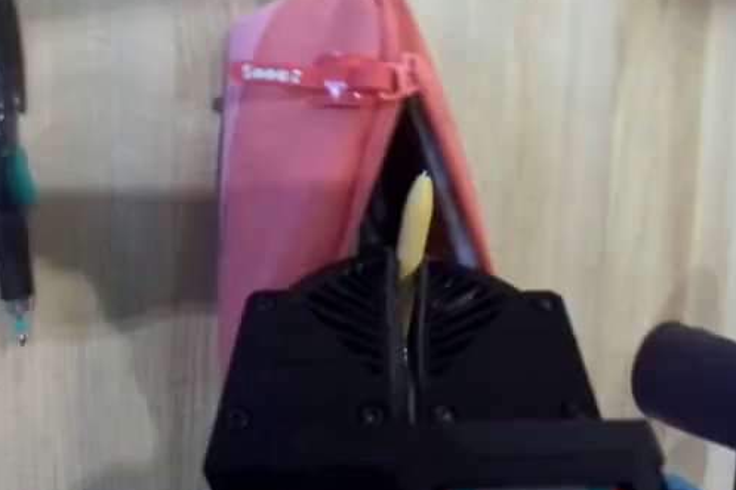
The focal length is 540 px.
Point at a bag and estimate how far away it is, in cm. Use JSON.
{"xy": [338, 123], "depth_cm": 19.0}
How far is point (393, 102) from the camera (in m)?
0.19
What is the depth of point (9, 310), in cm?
21.9
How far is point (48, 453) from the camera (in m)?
0.23
